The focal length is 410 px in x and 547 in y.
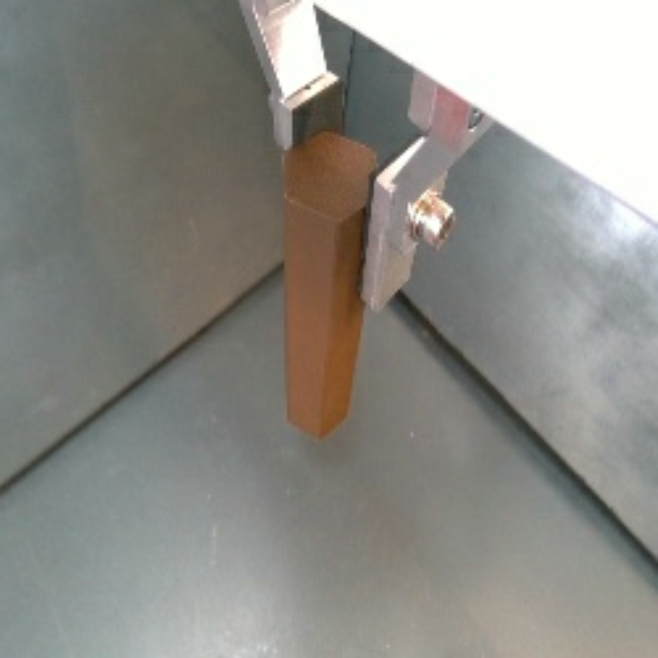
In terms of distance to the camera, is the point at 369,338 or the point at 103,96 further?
the point at 369,338

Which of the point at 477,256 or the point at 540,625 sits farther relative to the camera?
the point at 477,256

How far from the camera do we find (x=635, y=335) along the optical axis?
236 mm

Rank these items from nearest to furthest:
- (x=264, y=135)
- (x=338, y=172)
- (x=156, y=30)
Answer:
(x=338, y=172) → (x=156, y=30) → (x=264, y=135)

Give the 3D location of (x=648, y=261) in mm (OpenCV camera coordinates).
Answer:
(179, -28, 233)

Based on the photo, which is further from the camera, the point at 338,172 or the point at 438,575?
the point at 438,575

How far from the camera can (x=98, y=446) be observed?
0.789 feet

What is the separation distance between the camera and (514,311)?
26.4cm

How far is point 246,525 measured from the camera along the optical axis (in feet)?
0.751

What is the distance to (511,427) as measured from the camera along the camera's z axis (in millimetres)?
270

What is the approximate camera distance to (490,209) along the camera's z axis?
272 mm

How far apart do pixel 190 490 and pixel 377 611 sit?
114mm

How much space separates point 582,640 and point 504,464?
0.076 metres

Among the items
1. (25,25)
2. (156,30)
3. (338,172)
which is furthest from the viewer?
(156,30)

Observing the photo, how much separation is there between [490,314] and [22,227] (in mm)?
277

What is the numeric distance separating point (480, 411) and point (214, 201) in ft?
0.672

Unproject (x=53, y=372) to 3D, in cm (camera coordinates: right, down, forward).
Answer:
(-15.6, 1.9, 22.8)

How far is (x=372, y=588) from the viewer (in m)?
0.220

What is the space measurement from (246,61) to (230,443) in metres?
0.191

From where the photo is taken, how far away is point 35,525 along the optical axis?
0.219 m

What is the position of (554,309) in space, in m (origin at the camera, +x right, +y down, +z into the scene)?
(0.138, -0.009, 0.254)

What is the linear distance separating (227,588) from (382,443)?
10.9 cm

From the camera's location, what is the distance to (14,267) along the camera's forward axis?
0.214 metres
